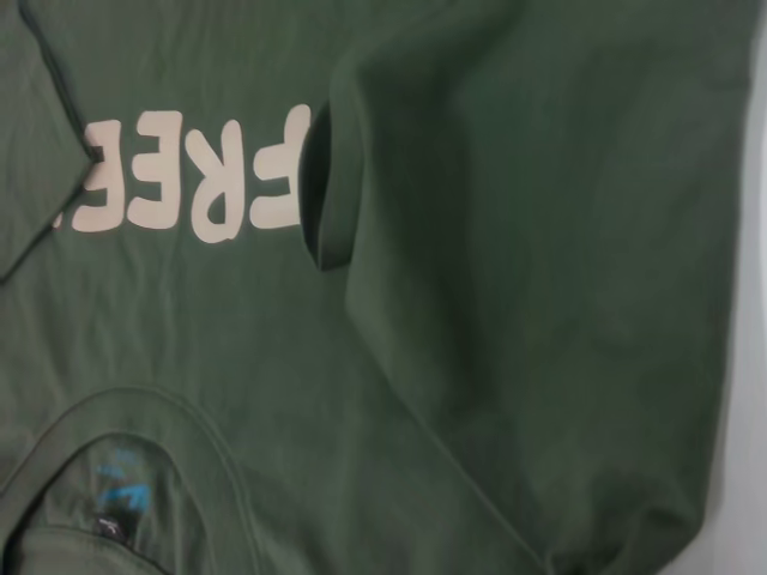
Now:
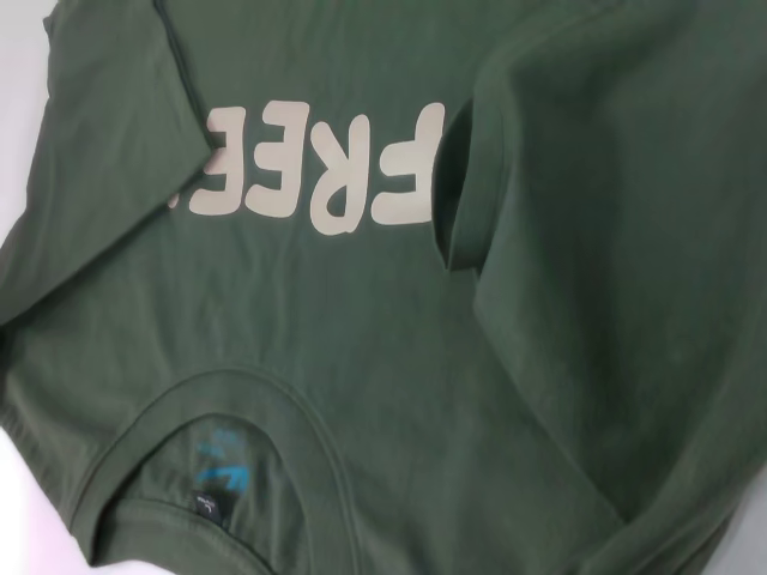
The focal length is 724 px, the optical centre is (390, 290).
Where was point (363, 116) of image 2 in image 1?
[234, 122]
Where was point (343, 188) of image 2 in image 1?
[221, 195]
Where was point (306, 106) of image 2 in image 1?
[178, 114]
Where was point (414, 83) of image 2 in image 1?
[281, 85]
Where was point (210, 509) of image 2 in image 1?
[113, 530]
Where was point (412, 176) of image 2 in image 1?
[286, 179]
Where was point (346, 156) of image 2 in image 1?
[222, 162]
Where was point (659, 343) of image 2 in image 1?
[515, 325]
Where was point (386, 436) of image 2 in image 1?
[278, 440]
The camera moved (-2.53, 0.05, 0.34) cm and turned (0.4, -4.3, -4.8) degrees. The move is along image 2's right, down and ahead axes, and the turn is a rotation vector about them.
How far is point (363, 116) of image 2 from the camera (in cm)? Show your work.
Match in image 1: (234, 122)
Lens distortion: small
Without the rotation = (234, 122) rotated by (-0.4, 4.3, 4.8) degrees = (304, 119)
Parallax in x = 304 - 363 = -59 px
Pixels from centre = 304 - 390 = -86 px
Depth = (focal length · move right - pixels from centre · move ahead) / parallax = (724 · (-2.53) - (-86) · 0.34) / (-59) = (-1831.72 - (-29.24)) / (-59) = -1802.48 / (-59) = 30.6 cm
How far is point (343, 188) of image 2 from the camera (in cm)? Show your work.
Match in image 1: (221, 195)
Lens distortion: small
Without the rotation = (221, 195) rotated by (-0.4, 4.3, 4.8) degrees = (286, 190)
Parallax in x = 286 - 343 = -57 px
Pixels from centre = 286 - 390 = -104 px
Depth = (focal length · move right - pixels from centre · move ahead) / parallax = (724 · (-2.53) - (-104) · 0.34) / (-57) = (-1831.72 - (-35.36)) / (-57) = -1796.36 / (-57) = 31.5 cm
